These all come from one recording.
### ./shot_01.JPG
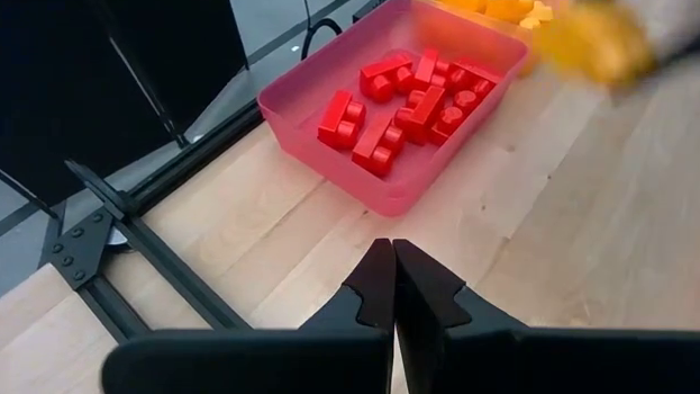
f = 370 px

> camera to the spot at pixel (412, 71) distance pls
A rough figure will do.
48 cm from the camera.
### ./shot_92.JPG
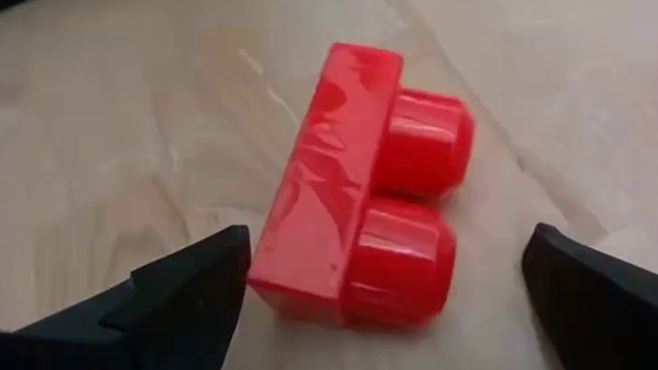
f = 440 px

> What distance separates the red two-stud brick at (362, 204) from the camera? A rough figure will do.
Roughly 10 cm.
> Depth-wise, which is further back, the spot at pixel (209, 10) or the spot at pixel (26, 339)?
The spot at pixel (209, 10), by depth.
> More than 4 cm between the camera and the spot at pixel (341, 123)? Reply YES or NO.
YES
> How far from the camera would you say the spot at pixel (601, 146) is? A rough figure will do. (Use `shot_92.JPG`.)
About 12 cm.
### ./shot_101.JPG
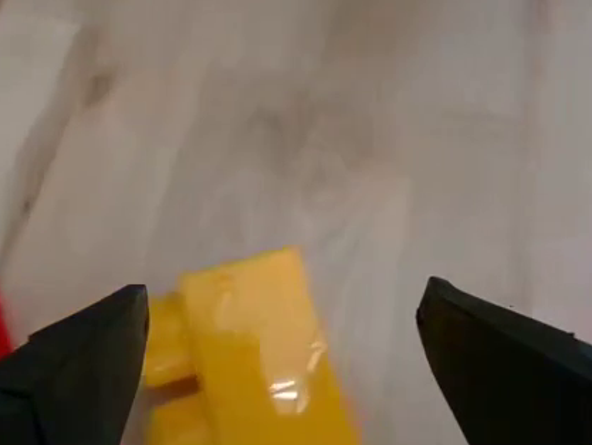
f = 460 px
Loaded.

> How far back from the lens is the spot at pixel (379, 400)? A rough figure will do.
17 cm or so.
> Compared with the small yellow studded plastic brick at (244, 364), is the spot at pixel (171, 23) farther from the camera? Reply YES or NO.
YES
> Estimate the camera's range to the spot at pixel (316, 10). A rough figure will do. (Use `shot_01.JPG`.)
About 219 cm from the camera.
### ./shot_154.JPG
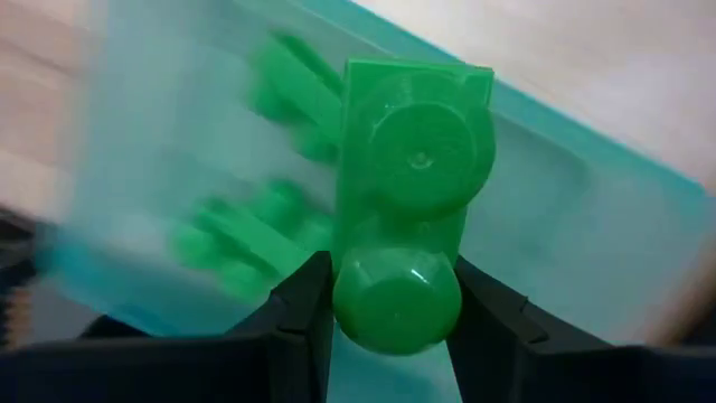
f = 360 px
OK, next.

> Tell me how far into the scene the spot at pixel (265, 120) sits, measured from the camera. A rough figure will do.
Somewhere near 22 cm.
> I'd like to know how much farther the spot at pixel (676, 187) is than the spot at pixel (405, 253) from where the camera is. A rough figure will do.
That's about 12 cm.
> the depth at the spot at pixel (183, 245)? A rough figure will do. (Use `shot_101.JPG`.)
Somewhere near 17 cm.
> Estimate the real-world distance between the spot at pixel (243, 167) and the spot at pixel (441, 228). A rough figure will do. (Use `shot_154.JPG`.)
The distance is about 18 cm.
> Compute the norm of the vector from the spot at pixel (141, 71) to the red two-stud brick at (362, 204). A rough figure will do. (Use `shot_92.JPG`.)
It's about 12 cm.
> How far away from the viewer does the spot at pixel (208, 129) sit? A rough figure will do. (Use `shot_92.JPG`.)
Somewhere near 15 cm.
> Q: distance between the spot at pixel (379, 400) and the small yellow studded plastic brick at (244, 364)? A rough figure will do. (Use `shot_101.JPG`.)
I get 6 cm.
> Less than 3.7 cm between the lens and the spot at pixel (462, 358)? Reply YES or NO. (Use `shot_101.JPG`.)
NO
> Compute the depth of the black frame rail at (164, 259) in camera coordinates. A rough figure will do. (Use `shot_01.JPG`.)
Somewhere near 33 cm.
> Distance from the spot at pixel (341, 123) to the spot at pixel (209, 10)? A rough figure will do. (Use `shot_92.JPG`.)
Roughly 11 cm.
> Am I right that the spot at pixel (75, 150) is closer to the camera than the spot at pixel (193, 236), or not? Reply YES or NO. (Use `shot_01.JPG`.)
NO
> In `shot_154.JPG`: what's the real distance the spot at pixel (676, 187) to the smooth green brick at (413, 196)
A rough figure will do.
Roughly 20 cm.
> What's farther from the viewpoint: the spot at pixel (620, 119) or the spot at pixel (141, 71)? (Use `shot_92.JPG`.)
The spot at pixel (141, 71) is deeper.
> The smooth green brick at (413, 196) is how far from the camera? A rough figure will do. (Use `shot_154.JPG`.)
7 cm or so.
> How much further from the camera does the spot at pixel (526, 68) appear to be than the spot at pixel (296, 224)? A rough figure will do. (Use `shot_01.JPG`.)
It's 10 cm farther away.
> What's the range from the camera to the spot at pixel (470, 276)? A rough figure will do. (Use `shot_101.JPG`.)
It's 19 cm away.
